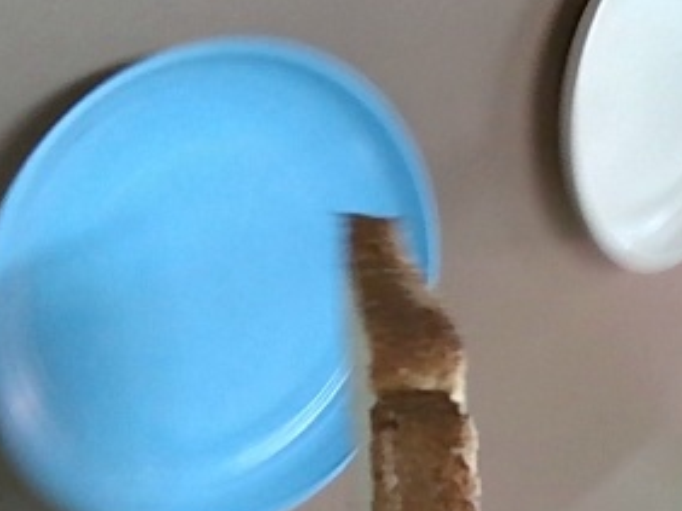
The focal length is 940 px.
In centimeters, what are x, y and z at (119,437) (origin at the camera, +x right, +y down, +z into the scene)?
(-8.5, 7.1, 37.8)

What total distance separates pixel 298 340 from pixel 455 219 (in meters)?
0.11

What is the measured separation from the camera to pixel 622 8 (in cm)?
52.1

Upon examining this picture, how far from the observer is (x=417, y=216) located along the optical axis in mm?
430

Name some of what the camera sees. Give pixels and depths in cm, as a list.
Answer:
- slice (424,490): 13.6 cm
- blue plate (158,296): 38.0 cm

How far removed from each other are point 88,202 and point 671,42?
14.58 inches

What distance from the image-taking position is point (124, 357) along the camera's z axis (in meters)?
0.38

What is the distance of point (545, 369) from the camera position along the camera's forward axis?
21.77 inches

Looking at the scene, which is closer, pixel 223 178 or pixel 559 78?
pixel 223 178

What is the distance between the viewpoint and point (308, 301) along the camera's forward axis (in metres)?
0.42

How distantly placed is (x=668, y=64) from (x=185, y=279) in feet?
1.12

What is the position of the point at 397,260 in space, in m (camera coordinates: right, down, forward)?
(0.012, 0.001, 0.195)

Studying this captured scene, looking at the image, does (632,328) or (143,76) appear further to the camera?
(632,328)

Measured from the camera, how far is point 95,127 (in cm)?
34.6

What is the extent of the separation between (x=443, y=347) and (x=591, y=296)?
0.44 metres

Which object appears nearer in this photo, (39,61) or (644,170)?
(39,61)

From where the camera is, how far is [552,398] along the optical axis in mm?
564

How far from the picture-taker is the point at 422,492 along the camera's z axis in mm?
135
